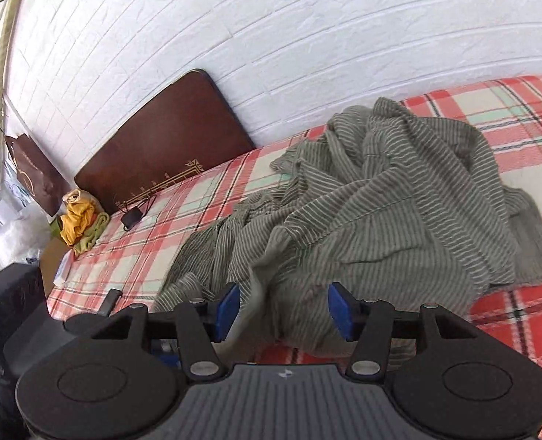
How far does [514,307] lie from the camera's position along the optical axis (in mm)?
148

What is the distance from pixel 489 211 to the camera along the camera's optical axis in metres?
0.148

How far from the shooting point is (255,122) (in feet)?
2.003

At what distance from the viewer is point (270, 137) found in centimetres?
62.8

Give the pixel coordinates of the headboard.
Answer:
(161, 143)

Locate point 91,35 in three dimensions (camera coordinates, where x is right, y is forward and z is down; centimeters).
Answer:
(-48.4, 49.4, -48.4)

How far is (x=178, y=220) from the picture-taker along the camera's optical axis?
593mm

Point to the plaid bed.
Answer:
(528,106)

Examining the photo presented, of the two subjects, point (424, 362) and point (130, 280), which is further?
point (130, 280)

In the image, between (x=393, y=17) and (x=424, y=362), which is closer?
(x=424, y=362)

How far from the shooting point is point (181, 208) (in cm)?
62.9

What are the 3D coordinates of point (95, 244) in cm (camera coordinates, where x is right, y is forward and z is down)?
(-67.3, 90.4, 9.2)

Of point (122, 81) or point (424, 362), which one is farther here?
point (122, 81)

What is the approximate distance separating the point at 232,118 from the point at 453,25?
0.512 metres

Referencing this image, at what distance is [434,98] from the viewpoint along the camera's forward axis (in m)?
0.381

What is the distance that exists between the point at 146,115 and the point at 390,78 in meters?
0.592

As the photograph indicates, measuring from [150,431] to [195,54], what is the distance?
0.637m

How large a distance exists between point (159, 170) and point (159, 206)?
0.123 meters

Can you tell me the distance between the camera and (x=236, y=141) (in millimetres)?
640
